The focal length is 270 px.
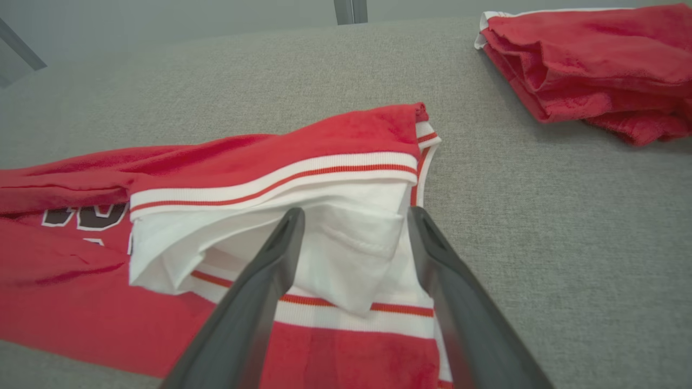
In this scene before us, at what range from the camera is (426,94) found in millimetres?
218

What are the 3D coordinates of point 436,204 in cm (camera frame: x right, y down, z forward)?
(5.5, 0.7, 16.1)

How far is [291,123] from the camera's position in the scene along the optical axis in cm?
21.9

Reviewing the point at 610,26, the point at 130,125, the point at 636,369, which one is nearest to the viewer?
the point at 636,369

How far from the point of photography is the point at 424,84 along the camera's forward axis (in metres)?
0.227

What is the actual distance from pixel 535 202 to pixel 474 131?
63 millimetres

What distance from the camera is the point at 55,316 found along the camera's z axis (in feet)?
0.459

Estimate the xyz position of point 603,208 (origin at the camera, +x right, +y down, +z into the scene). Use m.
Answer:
(0.148, 0.009, 0.148)

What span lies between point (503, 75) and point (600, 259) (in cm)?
15.9

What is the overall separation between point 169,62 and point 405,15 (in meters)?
0.485

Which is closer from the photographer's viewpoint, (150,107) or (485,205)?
(485,205)

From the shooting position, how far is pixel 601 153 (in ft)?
0.550

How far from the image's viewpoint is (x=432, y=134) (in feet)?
0.536

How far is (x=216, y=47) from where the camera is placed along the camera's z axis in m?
0.329

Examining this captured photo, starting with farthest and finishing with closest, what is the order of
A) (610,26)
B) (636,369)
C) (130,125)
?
1. (130,125)
2. (610,26)
3. (636,369)

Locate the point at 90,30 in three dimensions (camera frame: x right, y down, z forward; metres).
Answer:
(-0.638, -0.407, 0.627)

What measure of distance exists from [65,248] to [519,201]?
0.938ft

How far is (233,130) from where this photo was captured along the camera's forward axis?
0.738ft

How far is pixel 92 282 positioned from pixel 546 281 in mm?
251

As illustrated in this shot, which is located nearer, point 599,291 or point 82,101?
point 599,291

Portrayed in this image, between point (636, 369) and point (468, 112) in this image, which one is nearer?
point (636, 369)

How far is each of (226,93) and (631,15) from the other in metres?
0.336

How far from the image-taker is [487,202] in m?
0.158
